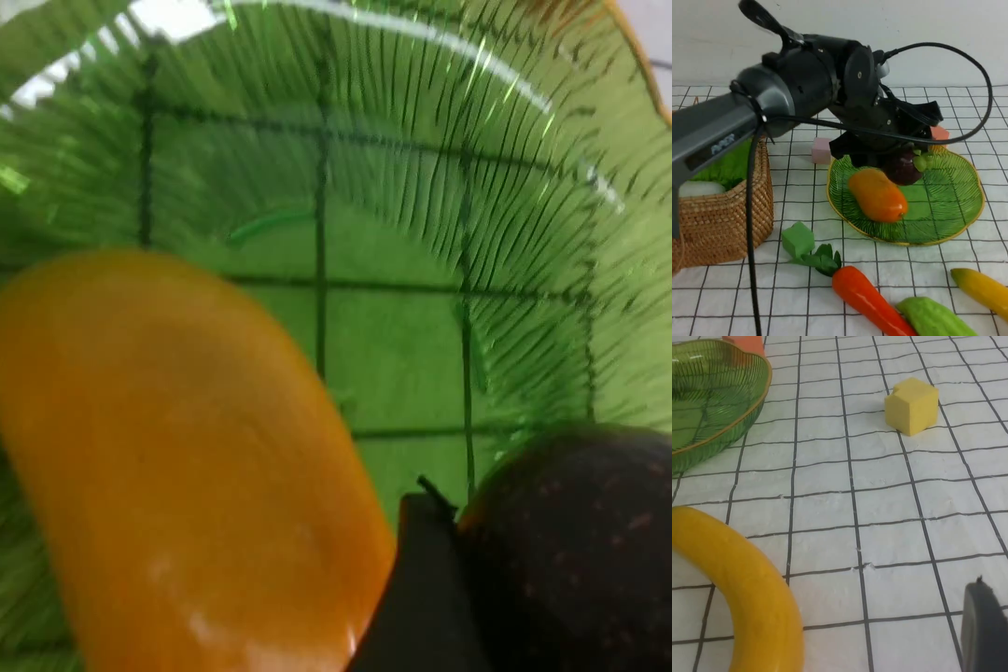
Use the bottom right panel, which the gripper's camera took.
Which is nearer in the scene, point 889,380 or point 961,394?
point 961,394

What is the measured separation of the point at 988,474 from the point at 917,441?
0.072m

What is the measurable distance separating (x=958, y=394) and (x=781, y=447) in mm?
183

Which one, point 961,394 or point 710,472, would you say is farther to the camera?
point 961,394

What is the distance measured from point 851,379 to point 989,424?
0.169 meters

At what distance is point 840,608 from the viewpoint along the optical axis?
0.251 m

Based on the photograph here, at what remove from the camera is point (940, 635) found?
0.230 metres

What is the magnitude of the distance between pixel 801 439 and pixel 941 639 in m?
0.232

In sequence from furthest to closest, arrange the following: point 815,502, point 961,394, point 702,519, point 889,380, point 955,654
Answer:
1. point 889,380
2. point 961,394
3. point 815,502
4. point 702,519
5. point 955,654

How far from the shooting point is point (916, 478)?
33.3cm

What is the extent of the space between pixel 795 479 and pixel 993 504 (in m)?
0.157

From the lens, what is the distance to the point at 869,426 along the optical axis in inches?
15.60

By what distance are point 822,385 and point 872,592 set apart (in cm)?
28.4

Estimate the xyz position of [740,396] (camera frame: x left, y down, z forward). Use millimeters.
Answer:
(104, -112, 450)

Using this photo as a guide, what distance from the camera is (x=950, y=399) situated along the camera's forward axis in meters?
0.416

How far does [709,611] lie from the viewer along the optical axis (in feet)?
0.861

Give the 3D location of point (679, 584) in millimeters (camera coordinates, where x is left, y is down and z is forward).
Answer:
(105, 53, 281)

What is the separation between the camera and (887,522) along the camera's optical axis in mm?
300

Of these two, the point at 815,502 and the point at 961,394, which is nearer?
the point at 815,502

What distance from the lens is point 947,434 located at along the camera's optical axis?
372 mm

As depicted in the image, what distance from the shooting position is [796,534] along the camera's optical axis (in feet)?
0.991

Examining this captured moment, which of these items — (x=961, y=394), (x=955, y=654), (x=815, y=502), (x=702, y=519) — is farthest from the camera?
(x=961, y=394)

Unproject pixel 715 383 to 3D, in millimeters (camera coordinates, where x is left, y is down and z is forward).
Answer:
(136, -132, 474)
